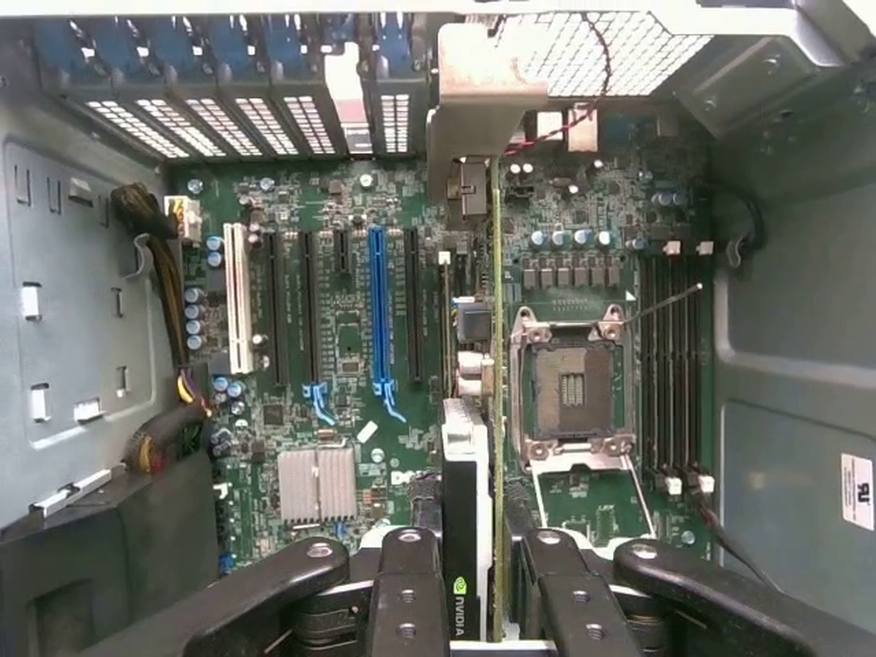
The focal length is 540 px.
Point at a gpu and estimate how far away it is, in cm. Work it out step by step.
Pixel: (466, 459)
Edge pixels: (442, 519), (491, 519)
Size in the image = 491 - 442 = 49 px
Physical size ≈ 1.1 cm
Distance from the camera = focal length · physical size / size in the image = 540 · 1.1 / 49 = 12.1 cm
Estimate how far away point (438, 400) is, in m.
0.328
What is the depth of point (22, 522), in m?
0.187
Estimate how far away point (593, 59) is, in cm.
24.6
